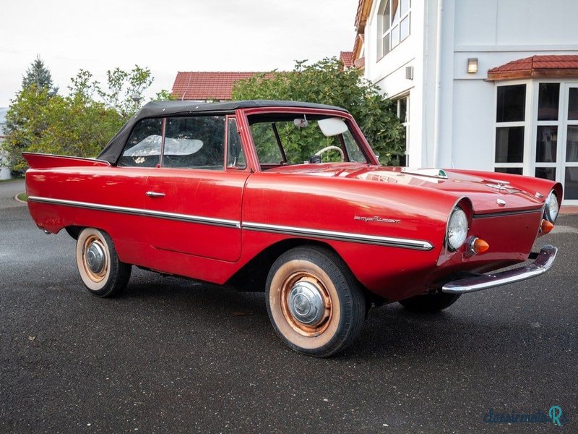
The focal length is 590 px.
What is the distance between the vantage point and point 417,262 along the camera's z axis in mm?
3021

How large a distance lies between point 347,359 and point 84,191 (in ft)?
8.76

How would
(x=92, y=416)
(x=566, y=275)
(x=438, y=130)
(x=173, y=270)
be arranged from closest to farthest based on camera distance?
(x=92, y=416) < (x=173, y=270) < (x=566, y=275) < (x=438, y=130)

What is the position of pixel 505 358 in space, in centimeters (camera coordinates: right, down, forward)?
(128, 84, 349)

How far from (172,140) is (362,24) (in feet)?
45.1

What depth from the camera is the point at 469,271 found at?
3.37 metres

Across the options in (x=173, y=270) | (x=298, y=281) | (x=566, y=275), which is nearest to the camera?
(x=298, y=281)

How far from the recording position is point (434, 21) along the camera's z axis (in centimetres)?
1029

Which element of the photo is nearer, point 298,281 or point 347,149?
point 298,281

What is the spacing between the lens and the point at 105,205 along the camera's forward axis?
4.69 meters

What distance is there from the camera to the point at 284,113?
172 inches

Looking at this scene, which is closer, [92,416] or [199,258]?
[92,416]

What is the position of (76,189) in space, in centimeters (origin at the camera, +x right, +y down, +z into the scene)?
(-179, -23, 495)

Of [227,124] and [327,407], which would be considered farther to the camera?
[227,124]

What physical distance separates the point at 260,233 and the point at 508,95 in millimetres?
8254

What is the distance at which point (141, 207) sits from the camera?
4.40 meters

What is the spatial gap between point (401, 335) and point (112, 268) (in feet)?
7.78

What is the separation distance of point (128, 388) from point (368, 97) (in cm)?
1085

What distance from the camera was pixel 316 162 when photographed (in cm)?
455

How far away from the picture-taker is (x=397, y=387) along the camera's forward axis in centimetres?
309

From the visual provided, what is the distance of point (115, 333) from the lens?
13.2 ft

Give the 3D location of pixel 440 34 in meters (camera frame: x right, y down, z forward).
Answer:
(2.62, -3.16, 10.21)

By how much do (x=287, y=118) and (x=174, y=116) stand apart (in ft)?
2.80
